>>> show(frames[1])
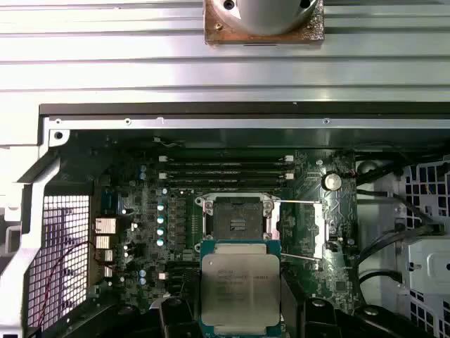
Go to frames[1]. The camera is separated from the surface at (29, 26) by 374 millimetres.
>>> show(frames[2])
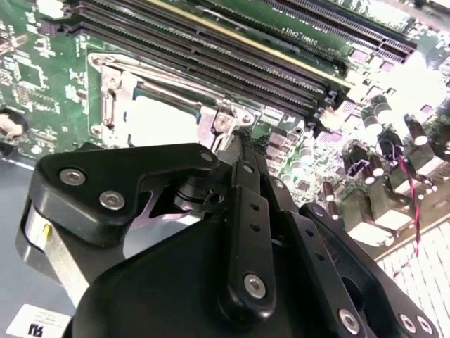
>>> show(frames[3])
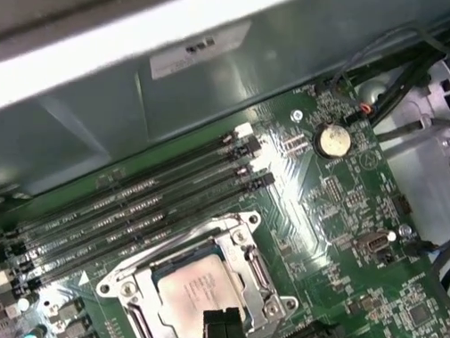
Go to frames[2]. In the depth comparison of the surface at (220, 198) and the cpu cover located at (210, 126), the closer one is the surface at (220, 198).
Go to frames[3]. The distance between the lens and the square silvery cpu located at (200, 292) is 194 millimetres.
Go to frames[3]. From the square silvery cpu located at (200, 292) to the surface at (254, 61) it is 126 millimetres.
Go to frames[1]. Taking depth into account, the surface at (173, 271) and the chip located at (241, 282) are 198 millimetres apart.
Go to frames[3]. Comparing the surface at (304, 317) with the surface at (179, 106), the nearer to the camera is the surface at (179, 106).
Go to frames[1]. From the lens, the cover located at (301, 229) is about 333 millimetres away.
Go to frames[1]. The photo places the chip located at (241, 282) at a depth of 150 millimetres.
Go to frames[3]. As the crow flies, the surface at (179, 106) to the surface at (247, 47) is 46 millimetres.
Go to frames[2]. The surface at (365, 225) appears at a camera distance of 174 millimetres.
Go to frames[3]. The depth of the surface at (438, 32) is 243 millimetres.
